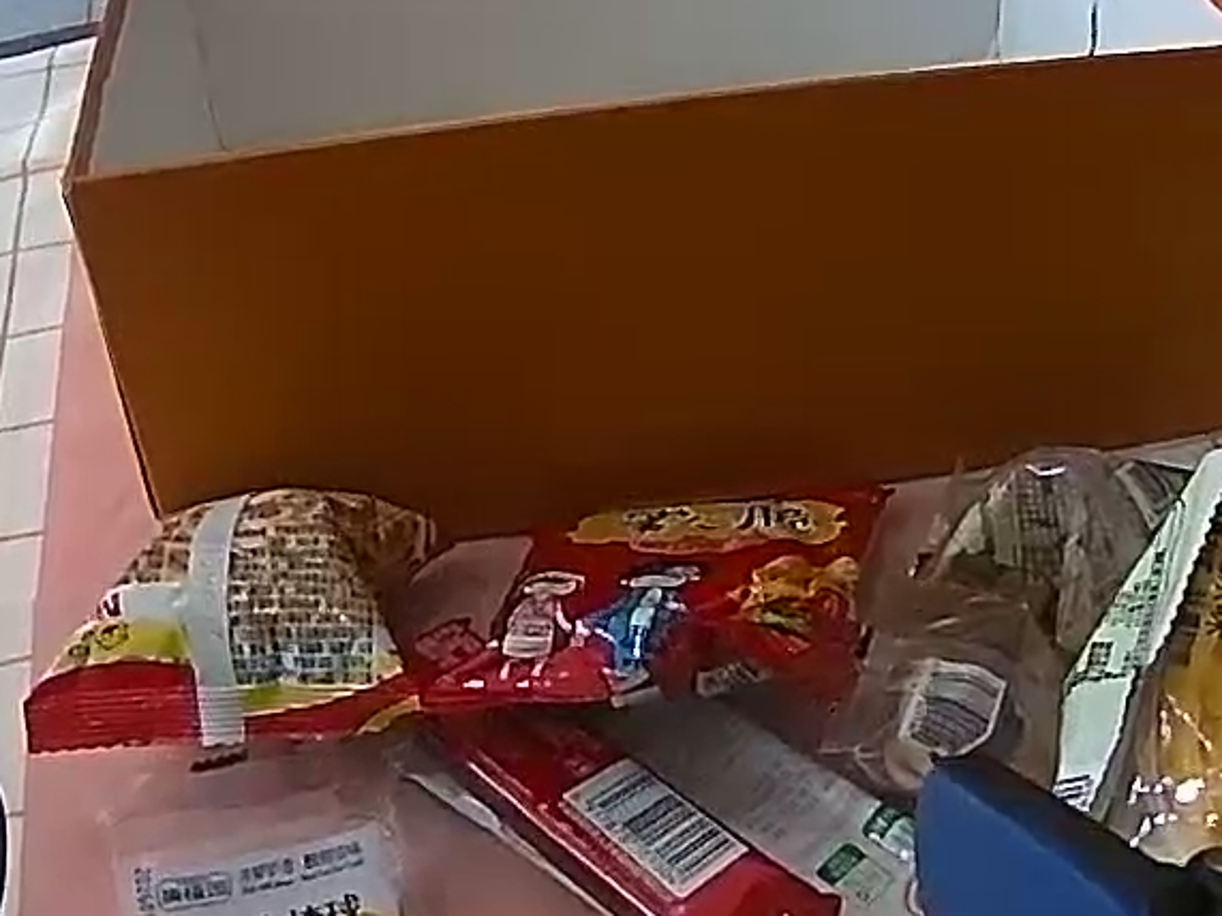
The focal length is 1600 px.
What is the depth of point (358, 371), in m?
0.37
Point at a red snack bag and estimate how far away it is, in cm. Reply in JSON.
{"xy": [553, 788], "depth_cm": 31.0}
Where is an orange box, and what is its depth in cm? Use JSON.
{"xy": [516, 170], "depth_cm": 33.7}
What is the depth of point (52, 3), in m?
1.70
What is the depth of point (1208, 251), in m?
0.36
